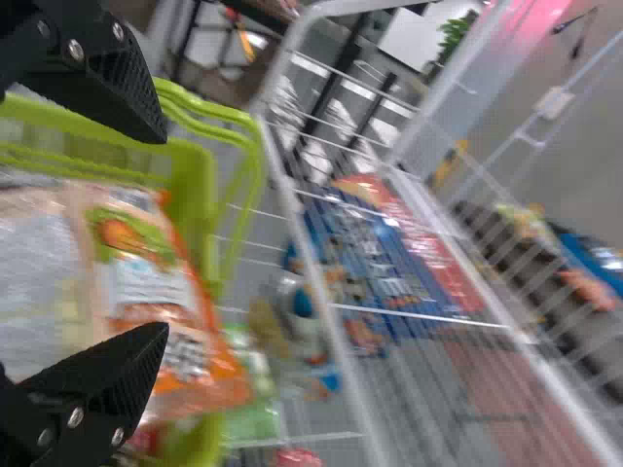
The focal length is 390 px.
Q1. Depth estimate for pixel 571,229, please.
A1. It's roughly 1522mm from the lens.

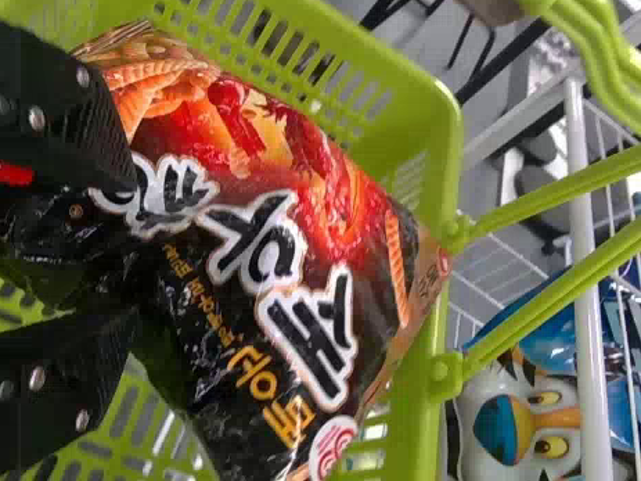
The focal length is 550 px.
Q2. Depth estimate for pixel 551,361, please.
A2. It's roughly 431mm from the lens.

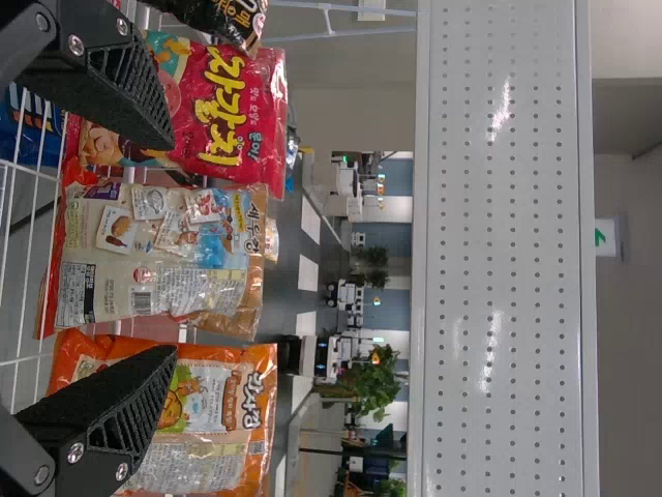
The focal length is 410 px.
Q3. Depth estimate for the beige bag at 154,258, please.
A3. It's roughly 379mm from the lens.

